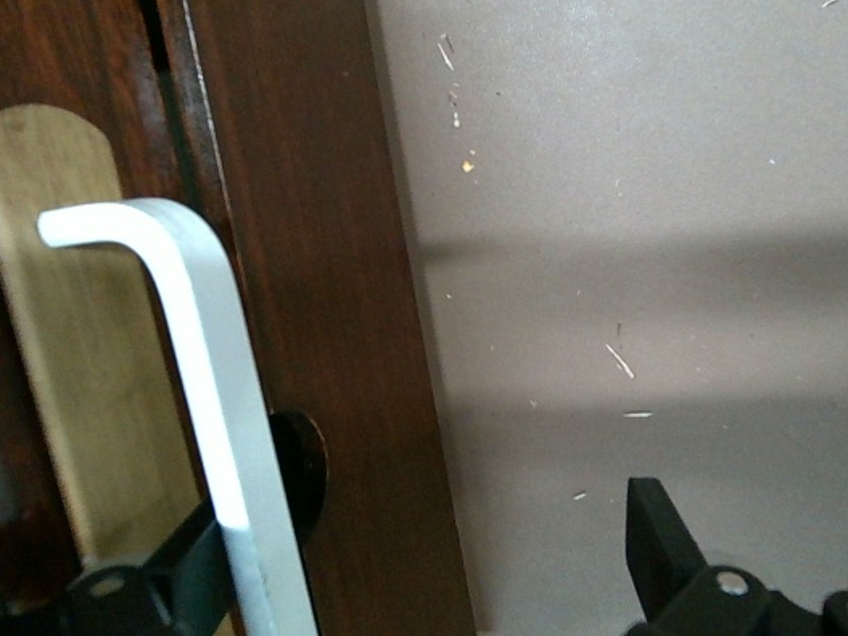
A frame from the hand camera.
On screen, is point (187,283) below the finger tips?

No.

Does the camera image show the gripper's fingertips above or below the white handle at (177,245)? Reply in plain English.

The gripper's fingertips appear below the white handle at (177,245) in the camera image.

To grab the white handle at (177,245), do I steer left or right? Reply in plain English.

To reach the white handle at (177,245), the hand has to go left.

